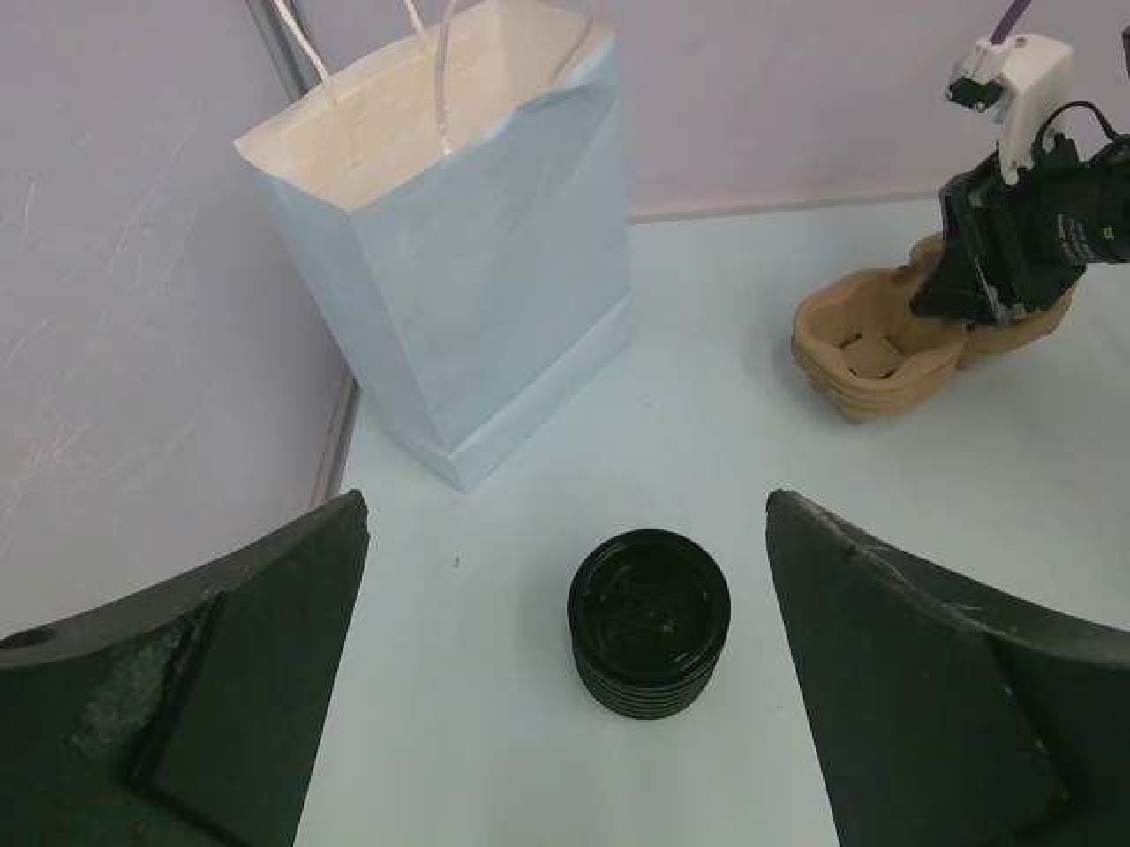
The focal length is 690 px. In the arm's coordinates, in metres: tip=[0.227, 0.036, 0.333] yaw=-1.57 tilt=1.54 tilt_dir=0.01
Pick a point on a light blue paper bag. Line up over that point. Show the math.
Light blue paper bag: pixel (465, 272)
Where the gripper would land: (637, 790)
Error right in the image ~ -0.077 m
Error up in the image ~ 0.243 m
Image right, in the arm's axes = (cos(yaw), sin(yaw)) = (cos(-1.57), sin(-1.57)) = (0.001, -1.000)
Image up, in the arm's axes = (-sin(yaw), cos(yaw)) = (1.000, 0.001)
Move = error right * image right + error up * image up = -0.077 * (0.001, -1.000) + 0.243 * (1.000, 0.001) = (0.243, 0.077) m
Goal = tip + move = (0.227, 0.036) + (0.243, 0.077) = (0.470, 0.113) m
Length of the move = sqrt(0.243**2 + 0.077**2) = 0.255 m
Lined up to begin with (within 0.02 m)? 0.255 >= 0.02, so no
